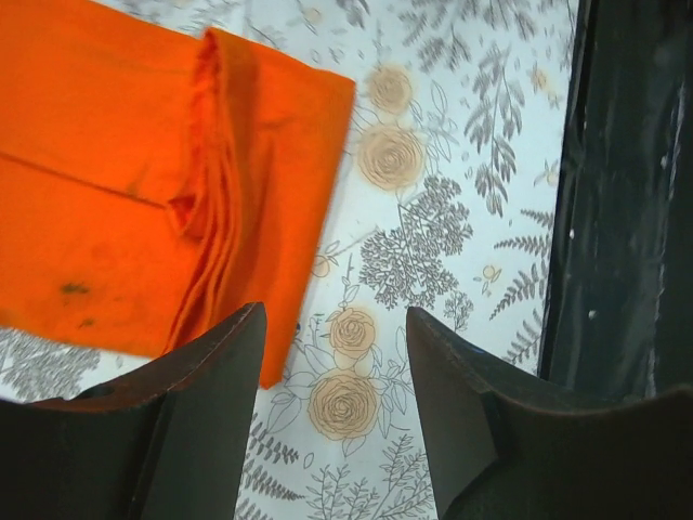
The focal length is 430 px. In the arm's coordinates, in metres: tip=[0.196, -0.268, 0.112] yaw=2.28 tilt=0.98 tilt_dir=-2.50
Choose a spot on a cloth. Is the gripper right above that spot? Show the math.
Cloth: at (159, 146)
Spot straight below the gripper: (318, 311)
Offset right in the picture: about -0.088 m
Offset up in the picture: about 0.088 m
Picture right, in the arm's axes = (cos(yaw), sin(yaw)) = (cos(2.28), sin(2.28)) = (-0.651, 0.759)
Picture up, in the arm's axes = (-sin(yaw), cos(yaw)) = (-0.759, -0.651)
Move = offset right * picture right + offset up * picture up = -0.088 * (-0.651, 0.759) + 0.088 * (-0.759, -0.651) = (-0.010, -0.124) m
Target = tip + move = (0.196, -0.268) + (-0.010, -0.124) = (0.186, -0.392) m
Length of the move = sqrt((-0.010)^2 + (-0.124)^2) = 0.124 m
Lined up (within 0.02 m)? 0.124 >= 0.02, so no
